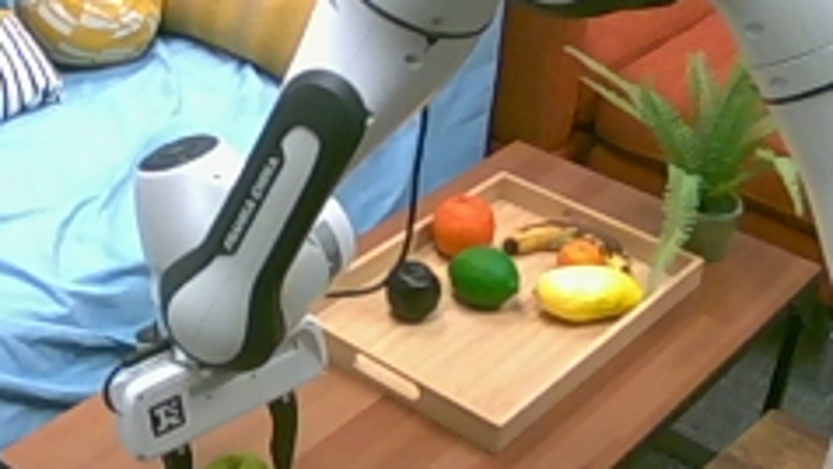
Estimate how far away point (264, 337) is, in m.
1.000
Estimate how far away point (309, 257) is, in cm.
103.9
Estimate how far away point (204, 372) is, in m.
1.169
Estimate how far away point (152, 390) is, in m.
1.150
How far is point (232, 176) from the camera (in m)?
1.078
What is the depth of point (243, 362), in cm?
101.7
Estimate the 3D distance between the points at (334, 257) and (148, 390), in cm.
20.1
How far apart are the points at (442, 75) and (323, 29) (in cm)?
8.5
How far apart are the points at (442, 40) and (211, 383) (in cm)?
40.5
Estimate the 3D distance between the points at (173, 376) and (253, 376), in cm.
8.1
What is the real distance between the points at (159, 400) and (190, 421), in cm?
3.9
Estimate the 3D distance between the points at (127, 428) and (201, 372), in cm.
7.7
